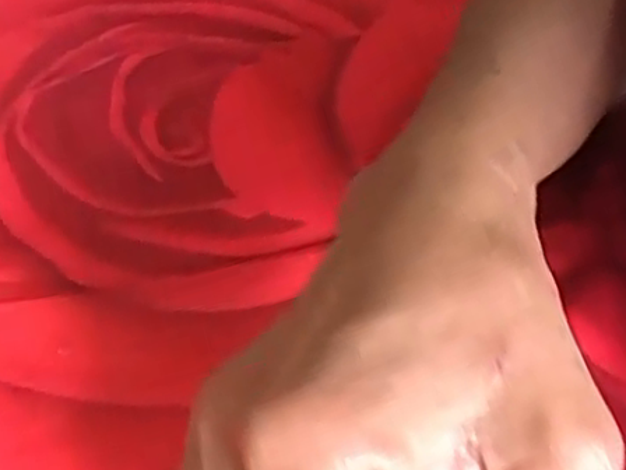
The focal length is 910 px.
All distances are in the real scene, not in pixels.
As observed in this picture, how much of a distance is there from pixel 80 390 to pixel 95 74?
6.75 inches

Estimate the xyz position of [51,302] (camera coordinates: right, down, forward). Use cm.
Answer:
(-9.1, 2.3, 31.1)

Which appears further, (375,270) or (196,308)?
(196,308)

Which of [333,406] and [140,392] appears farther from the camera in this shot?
[140,392]

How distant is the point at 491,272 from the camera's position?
0.668ft

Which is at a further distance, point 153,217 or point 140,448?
point 153,217

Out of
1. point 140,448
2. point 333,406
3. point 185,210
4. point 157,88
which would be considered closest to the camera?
point 333,406

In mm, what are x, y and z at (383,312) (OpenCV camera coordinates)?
(15, 16, 197)

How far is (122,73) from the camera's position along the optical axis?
1.329 feet

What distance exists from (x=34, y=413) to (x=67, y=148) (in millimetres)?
121

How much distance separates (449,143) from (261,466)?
10.1cm

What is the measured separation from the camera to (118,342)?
0.303 metres

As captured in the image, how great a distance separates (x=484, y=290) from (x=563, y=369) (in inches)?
0.90

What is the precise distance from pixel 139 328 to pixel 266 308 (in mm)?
43

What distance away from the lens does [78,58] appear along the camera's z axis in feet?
1.359

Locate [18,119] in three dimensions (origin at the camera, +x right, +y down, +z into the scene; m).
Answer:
(-0.126, -0.049, 0.380)

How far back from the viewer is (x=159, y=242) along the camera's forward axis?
0.335 m

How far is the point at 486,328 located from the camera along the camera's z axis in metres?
0.196

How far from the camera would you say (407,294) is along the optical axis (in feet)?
0.657

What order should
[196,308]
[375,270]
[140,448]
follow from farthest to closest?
1. [196,308]
2. [140,448]
3. [375,270]

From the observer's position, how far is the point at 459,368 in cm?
19.2

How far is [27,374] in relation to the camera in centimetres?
29.7

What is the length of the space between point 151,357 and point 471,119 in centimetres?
13.1
